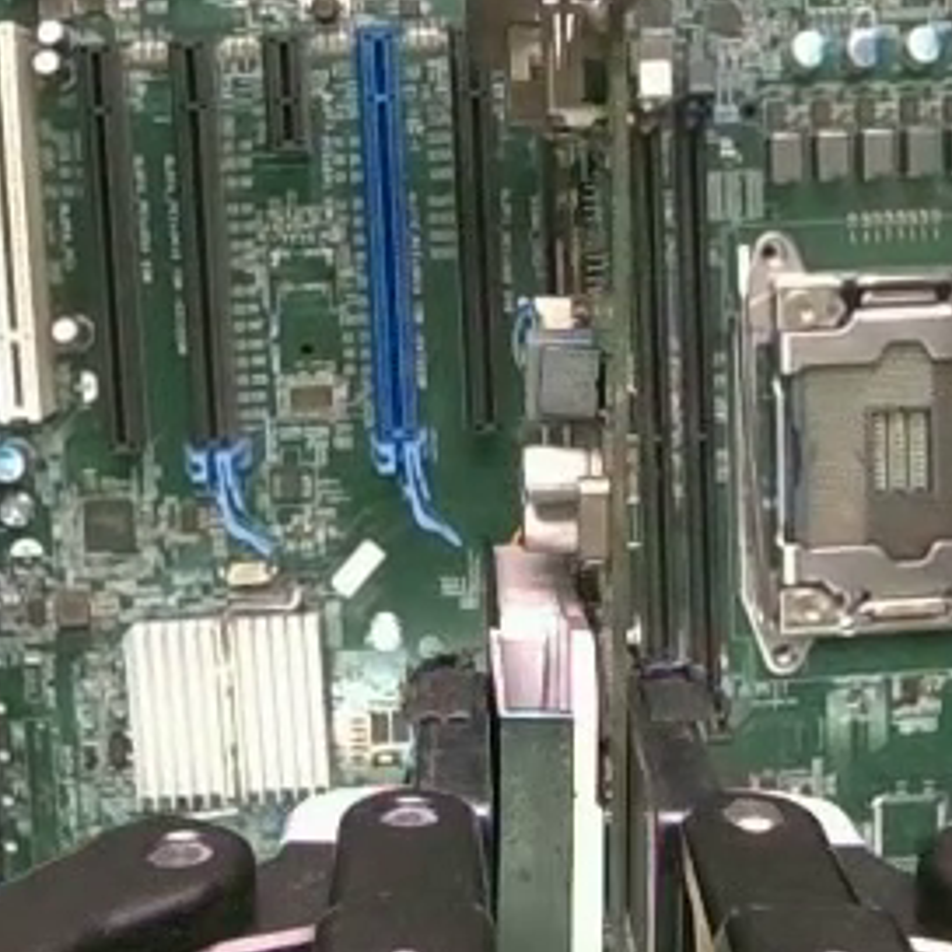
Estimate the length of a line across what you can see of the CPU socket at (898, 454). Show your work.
Physical size ≈ 8.3 cm
Endpoints: (893, 274), (904, 631)
Size in pixels = √((904 − 893)² + (631 − 274)²) = 357 px
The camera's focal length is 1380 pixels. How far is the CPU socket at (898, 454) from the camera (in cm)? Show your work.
Distance from the camera = focal length × physical size / size in pixels = 1380 × 8.3 / 357 = 32.1 cm
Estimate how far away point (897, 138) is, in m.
0.311
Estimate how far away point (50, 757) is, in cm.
31.6
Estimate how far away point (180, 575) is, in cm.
31.4
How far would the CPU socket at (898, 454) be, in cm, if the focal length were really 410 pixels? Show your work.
Distance from the camera = focal length × physical size / size in pixels = 410 × 8.3 / 357 = 9.5 cm
